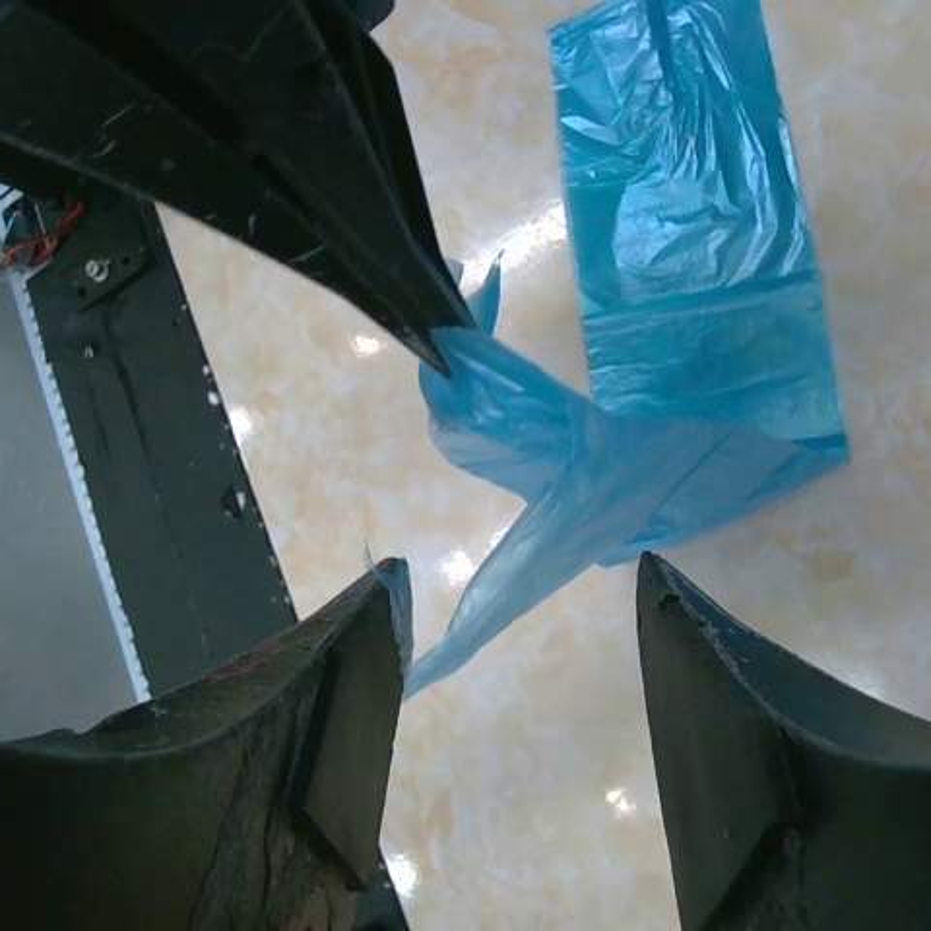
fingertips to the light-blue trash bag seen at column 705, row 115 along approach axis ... 29 cm
